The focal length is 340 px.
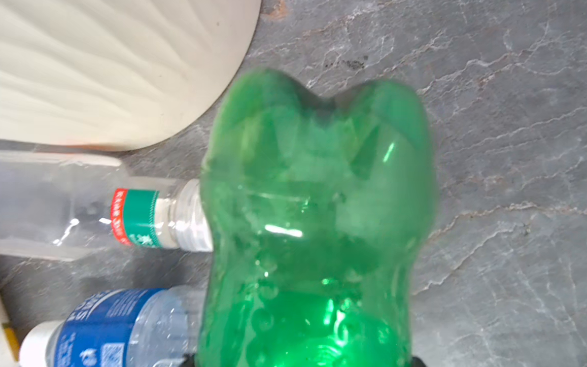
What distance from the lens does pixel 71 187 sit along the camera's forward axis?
0.199m

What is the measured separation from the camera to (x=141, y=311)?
188mm

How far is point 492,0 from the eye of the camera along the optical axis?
0.203m

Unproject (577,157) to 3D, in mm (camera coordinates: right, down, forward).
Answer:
(159, -14, 188)

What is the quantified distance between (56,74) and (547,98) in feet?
0.810

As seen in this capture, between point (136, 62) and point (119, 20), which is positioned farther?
point (136, 62)

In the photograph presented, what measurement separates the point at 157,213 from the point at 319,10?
0.160m

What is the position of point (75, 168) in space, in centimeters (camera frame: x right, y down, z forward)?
(-13.0, -0.8, 20.6)

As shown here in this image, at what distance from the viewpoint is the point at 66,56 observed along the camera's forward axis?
0.435 feet

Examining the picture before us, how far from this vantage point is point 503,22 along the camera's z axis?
0.661ft

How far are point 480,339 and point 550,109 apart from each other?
130mm

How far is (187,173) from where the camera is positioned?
0.800ft

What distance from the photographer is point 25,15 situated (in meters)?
0.111

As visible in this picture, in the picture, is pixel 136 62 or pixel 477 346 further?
pixel 477 346

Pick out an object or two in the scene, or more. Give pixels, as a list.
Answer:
- green bottle [318,206]

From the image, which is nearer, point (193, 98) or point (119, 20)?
point (119, 20)

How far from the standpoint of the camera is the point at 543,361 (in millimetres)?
186

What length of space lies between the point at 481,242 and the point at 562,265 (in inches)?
1.68
